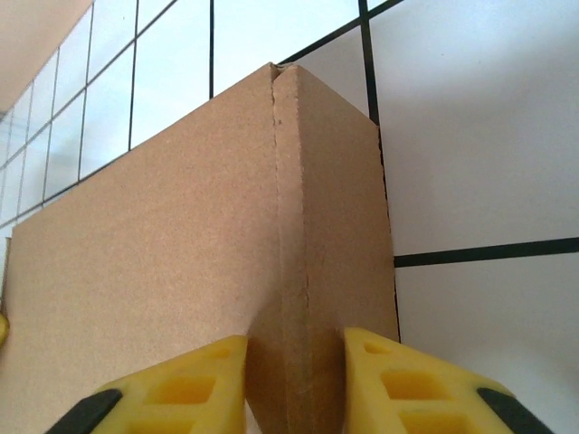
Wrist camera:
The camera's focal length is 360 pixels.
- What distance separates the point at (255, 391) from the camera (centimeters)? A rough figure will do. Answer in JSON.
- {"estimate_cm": 9}
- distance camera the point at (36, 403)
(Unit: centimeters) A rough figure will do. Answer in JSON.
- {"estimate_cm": 19}
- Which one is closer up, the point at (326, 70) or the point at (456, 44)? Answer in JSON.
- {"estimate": "point at (456, 44)"}
